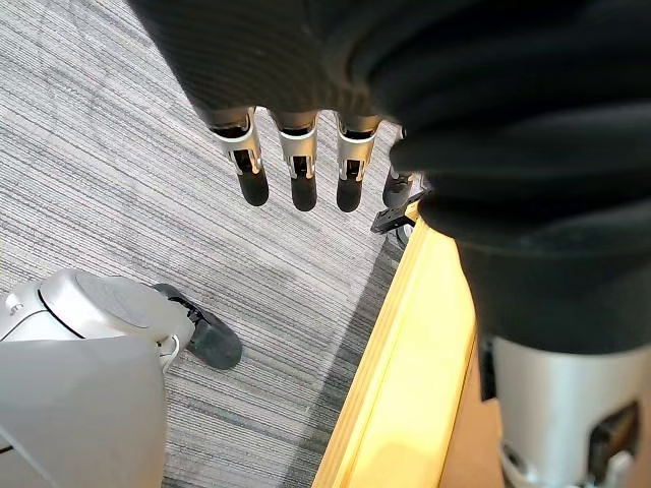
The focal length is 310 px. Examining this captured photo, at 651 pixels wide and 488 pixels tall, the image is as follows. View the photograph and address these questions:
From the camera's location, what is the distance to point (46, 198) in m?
0.462

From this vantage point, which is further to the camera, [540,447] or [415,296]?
[415,296]

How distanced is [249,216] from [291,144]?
0.487 metres

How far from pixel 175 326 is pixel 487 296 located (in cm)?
32.6

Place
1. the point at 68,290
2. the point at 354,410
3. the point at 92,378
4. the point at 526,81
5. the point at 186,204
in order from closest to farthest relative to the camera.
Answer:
1. the point at 526,81
2. the point at 92,378
3. the point at 68,290
4. the point at 354,410
5. the point at 186,204

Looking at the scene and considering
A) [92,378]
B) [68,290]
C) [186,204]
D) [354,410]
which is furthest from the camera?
[186,204]

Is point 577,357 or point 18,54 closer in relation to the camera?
point 577,357

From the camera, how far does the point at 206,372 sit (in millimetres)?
517

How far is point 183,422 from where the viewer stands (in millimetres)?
492

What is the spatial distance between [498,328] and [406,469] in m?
0.464

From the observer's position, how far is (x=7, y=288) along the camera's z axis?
0.424 m

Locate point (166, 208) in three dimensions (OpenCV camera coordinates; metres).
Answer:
(-0.289, -0.074, 0.530)

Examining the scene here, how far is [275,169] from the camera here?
631 millimetres

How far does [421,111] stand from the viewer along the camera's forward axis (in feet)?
0.178

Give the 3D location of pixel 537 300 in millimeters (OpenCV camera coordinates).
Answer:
(34, 8, 51)

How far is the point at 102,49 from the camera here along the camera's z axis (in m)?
0.520

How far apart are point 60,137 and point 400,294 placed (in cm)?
58.4

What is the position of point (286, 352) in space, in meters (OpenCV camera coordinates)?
(-0.091, 0.188, 0.579)

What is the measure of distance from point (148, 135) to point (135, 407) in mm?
537

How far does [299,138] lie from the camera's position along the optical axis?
0.403 ft

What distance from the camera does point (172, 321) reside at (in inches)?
12.30

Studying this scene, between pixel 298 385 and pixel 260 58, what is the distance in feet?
1.951

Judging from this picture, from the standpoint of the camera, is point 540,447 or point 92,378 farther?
point 92,378
